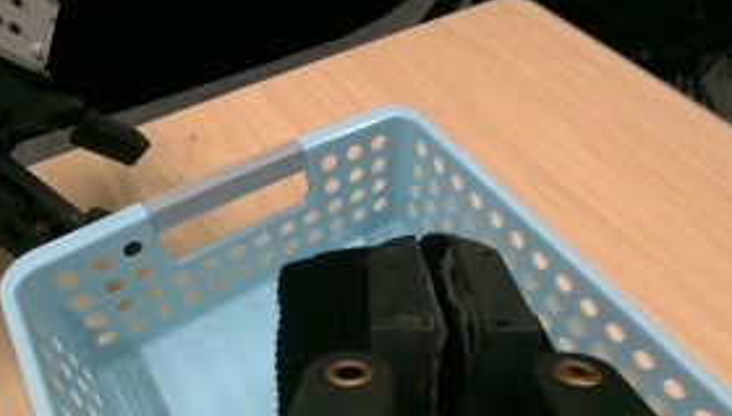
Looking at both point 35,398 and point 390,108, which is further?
point 390,108

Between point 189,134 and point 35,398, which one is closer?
point 35,398

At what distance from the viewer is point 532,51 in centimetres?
49.6

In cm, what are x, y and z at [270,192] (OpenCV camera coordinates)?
(-6.4, -1.0, 38.6)

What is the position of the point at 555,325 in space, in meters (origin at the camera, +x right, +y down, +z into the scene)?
(0.089, 0.056, 0.262)

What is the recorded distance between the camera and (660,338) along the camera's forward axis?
21.3 cm

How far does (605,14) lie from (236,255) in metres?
1.530

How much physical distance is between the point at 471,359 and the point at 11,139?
0.307 m

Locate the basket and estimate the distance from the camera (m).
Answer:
(220, 192), 0.273 m

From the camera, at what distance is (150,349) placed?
0.298m

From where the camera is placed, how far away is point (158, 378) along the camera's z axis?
0.945ft

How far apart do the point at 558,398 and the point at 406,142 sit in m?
0.257

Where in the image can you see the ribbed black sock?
(312, 315)

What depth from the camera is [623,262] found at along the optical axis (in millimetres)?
342

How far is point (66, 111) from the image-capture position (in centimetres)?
32.9

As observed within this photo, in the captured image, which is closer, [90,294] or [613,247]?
[90,294]

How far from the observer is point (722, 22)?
1.523 metres

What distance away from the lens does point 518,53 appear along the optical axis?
49.2cm

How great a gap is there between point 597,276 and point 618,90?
0.278 metres
